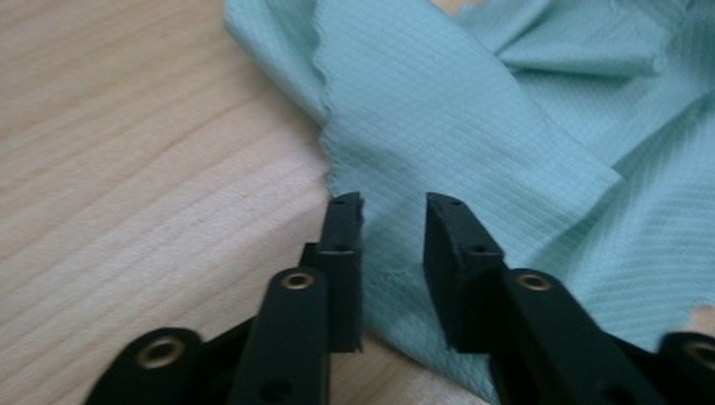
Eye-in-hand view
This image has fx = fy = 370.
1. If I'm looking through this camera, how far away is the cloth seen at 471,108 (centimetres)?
10.2 cm
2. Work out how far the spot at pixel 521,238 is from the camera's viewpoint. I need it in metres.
0.105 m
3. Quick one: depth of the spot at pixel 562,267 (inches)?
4.0 in
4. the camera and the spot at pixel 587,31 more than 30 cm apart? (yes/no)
no
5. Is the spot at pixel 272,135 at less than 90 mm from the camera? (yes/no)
no
